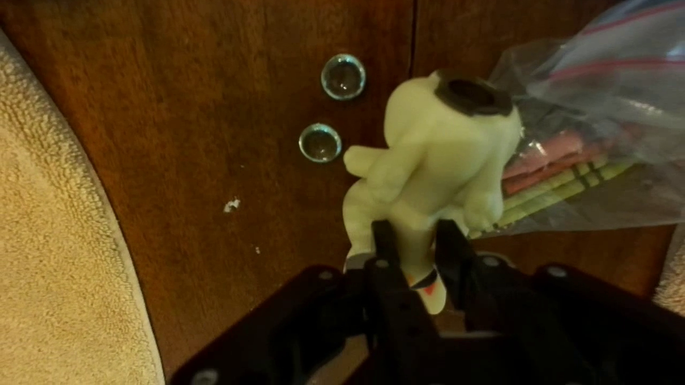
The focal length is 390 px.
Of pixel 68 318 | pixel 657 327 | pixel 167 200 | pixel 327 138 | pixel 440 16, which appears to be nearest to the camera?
pixel 657 327

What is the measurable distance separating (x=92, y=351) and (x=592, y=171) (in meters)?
0.317

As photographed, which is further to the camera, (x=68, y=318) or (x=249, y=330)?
(x=68, y=318)

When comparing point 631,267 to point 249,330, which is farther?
point 631,267

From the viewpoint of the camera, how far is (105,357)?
268 mm

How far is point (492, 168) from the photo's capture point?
0.126 m

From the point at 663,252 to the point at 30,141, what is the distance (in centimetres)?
32.1

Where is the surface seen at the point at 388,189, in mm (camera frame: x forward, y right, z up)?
(133, 15, 2)

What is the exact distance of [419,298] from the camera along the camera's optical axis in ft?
0.333

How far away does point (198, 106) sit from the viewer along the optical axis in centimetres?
18.1

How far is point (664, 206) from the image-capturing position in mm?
170

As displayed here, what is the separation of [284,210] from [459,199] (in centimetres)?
10.2

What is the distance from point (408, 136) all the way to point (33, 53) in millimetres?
167

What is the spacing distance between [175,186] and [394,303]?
5.86 inches

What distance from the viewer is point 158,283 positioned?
0.240 meters

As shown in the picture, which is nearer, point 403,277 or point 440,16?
point 403,277

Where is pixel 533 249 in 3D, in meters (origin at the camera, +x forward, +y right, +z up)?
(0.217, 0.104, -0.030)

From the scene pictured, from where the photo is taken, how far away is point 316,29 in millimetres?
162

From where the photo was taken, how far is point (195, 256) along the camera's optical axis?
22.8 cm

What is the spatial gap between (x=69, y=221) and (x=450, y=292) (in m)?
0.193

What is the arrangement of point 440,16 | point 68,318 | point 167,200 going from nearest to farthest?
1. point 440,16
2. point 167,200
3. point 68,318

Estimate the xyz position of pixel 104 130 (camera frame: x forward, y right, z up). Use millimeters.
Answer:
(188, -115, 32)

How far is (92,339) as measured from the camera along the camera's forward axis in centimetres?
25.9
